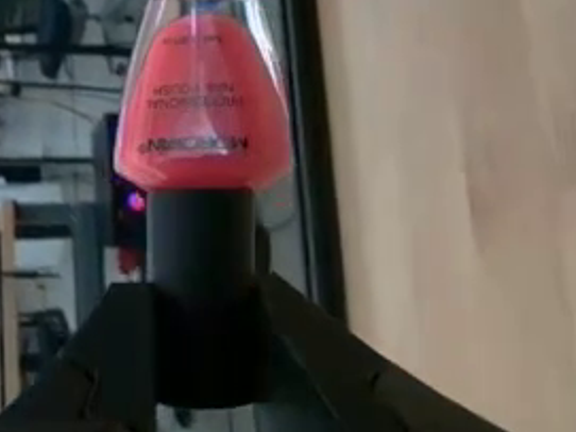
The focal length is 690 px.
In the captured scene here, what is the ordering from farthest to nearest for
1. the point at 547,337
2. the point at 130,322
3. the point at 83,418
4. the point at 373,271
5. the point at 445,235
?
the point at 373,271 > the point at 445,235 > the point at 547,337 > the point at 130,322 > the point at 83,418

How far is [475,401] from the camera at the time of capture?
362 mm

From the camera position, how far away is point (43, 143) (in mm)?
3117

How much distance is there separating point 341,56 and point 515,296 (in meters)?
0.19

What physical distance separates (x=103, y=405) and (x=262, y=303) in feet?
0.12

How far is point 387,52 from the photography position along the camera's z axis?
0.41 meters

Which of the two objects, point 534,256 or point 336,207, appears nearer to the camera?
point 534,256

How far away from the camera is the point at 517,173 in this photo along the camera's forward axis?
1.096 feet

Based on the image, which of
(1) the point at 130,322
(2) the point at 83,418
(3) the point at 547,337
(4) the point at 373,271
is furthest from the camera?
(4) the point at 373,271

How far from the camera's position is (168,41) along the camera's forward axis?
3.84 inches

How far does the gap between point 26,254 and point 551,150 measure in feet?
8.43

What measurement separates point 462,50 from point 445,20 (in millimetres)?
21

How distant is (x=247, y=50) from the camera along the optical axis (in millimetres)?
101

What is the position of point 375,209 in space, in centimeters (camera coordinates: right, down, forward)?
(4.8, -0.4, 42.5)

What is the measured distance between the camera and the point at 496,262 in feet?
1.14

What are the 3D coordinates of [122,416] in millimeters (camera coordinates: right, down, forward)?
(-15, 18, 63)

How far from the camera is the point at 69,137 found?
3.16 meters

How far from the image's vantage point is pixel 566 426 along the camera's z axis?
1.040 feet

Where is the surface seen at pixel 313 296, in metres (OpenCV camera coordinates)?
(0.014, 0.051, 0.455)

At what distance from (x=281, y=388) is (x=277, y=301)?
0.045ft

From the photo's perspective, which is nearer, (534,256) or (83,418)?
(83,418)

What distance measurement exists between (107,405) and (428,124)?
33.6cm
